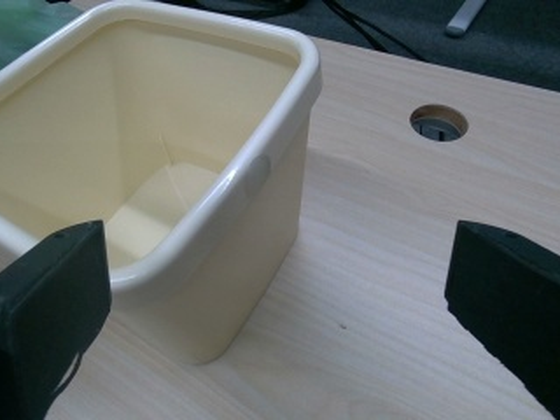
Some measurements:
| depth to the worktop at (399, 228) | 29.9 cm |
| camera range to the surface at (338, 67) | 41.8 cm |
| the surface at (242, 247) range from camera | 18.7 cm |
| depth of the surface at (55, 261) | 6.3 cm |
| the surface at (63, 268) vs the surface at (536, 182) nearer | the surface at (63, 268) |
